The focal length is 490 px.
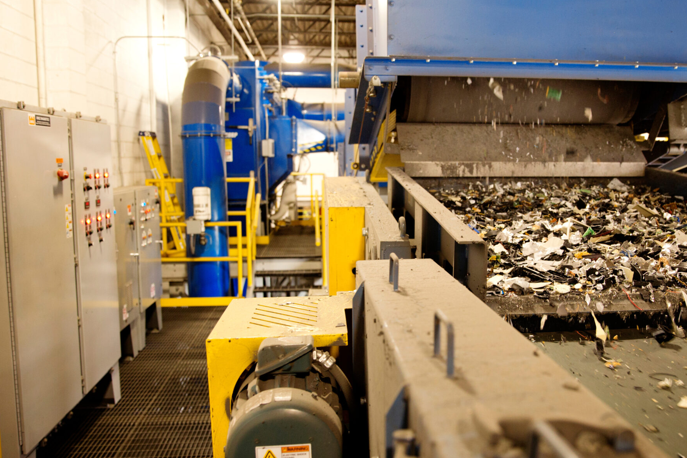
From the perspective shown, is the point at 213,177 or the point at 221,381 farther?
the point at 213,177

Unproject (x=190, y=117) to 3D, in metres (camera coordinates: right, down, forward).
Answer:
(-2.12, -1.56, 7.29)

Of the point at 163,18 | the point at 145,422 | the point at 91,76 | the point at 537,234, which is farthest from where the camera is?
the point at 163,18

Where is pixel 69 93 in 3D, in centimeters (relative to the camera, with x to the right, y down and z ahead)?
(-294, -147, 576)

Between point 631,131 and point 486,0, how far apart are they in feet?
4.77

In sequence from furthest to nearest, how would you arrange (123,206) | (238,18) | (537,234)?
(238,18) > (123,206) > (537,234)

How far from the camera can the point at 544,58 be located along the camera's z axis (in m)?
2.69

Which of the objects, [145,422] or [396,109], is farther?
[145,422]

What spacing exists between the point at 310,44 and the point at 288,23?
228 centimetres

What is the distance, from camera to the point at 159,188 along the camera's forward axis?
779cm

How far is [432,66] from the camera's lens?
265cm

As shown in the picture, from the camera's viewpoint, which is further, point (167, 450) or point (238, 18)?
point (238, 18)

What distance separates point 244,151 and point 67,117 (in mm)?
5282

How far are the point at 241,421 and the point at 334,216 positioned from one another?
1495 mm

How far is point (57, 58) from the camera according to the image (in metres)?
5.73

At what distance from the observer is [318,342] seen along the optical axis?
1.93 meters

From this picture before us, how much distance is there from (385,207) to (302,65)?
404 inches

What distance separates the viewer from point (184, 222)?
818cm

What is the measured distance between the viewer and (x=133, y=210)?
5177mm

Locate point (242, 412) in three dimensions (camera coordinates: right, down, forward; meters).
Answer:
(-0.31, 0.58, 1.59)

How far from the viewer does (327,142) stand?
36.9 ft

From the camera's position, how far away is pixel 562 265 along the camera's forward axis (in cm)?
215

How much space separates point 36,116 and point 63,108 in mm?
2556
